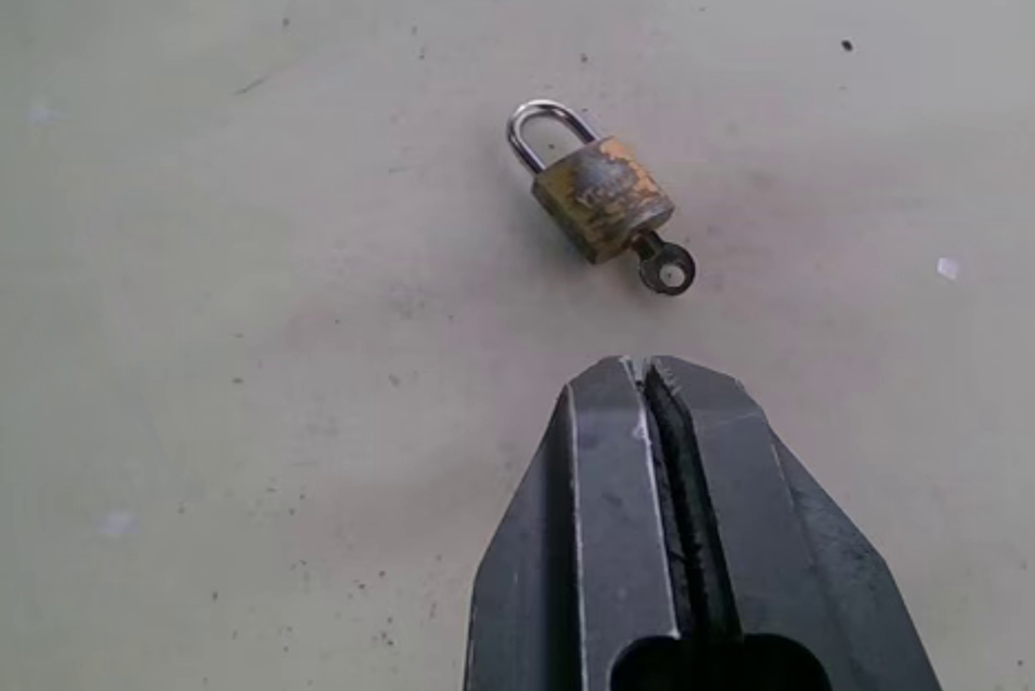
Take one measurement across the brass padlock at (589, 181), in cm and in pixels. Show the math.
Actual span ≈ 6.2 cm
Endpoints: (524, 102), (679, 291)
Span in pixels = √((679 - 524)² + (291 - 102)²) = 244 px
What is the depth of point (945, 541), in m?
0.186
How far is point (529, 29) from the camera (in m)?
0.230
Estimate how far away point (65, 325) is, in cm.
17.8
